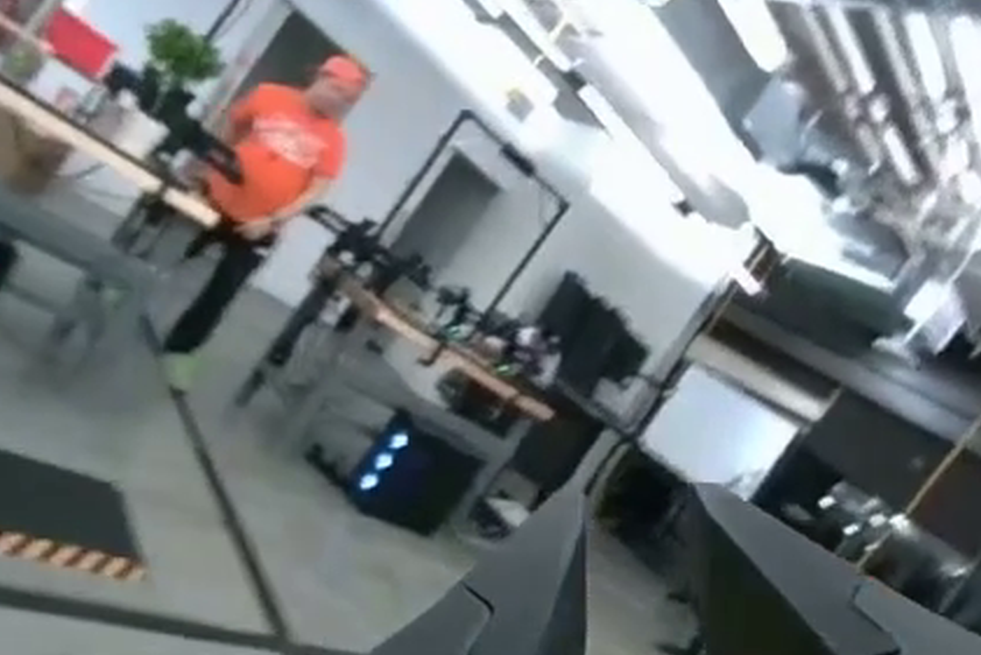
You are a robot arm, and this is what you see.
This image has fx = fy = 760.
the small green plant @ x=180, y=52 width (real): 0.18 m
the small green plant @ x=180, y=52 distance from lens: 2.50 m
